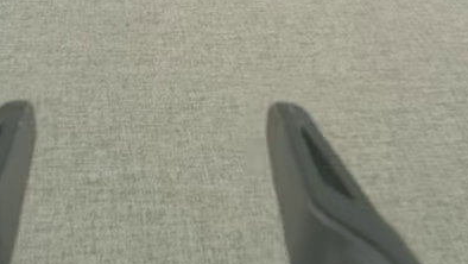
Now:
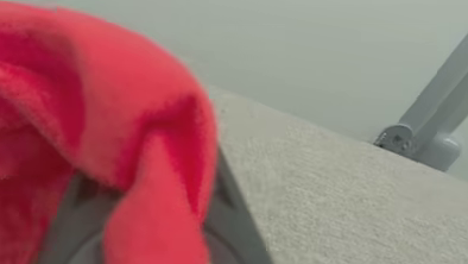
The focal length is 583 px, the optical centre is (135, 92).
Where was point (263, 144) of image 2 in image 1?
out of view
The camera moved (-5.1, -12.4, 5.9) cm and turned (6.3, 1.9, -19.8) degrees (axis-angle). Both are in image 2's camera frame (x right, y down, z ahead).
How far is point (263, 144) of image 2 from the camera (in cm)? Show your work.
Same point in image 1: out of view, so can't triangulate
Estimated depth ≈ 32.7 cm
